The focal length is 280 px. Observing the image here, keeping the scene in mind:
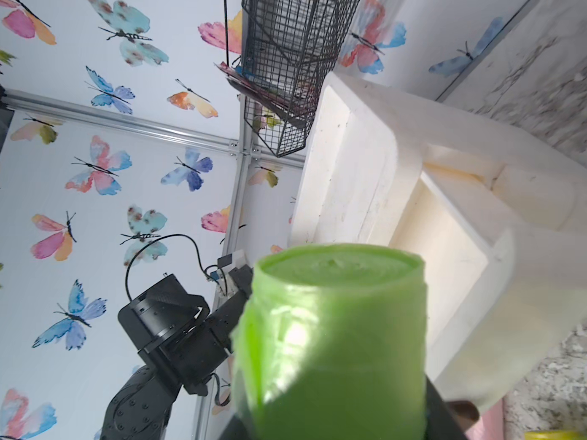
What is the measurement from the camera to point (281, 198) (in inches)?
33.79

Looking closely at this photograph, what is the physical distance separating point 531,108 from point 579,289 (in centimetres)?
33.7

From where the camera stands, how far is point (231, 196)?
844 mm

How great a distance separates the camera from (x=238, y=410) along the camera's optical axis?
73mm

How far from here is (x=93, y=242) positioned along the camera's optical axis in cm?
76.8

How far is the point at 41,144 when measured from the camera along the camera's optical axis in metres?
0.80

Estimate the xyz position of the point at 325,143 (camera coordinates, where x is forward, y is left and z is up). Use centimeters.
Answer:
(36.8, -4.4, 9.4)

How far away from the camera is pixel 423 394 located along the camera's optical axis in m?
0.07

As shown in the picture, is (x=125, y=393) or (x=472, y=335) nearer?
(x=472, y=335)

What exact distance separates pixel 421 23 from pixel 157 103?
24.44 inches

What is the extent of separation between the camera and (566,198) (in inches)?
8.33

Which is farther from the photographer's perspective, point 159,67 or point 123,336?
point 123,336

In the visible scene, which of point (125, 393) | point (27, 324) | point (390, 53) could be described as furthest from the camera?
point (27, 324)

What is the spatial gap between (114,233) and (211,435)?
0.51 meters

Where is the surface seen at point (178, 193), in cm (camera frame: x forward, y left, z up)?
(82.4, 30.4, 6.7)

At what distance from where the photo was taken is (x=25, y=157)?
2.575 ft

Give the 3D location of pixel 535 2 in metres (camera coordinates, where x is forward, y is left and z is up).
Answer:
(0.361, -0.351, 0.295)

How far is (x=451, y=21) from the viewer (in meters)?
0.45

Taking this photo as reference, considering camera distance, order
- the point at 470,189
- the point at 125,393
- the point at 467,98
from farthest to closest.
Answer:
the point at 467,98 → the point at 125,393 → the point at 470,189

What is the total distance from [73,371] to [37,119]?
0.57 meters

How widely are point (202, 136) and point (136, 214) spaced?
25.5 cm

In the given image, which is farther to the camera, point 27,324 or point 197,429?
point 27,324

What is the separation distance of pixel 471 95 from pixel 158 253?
0.78 metres
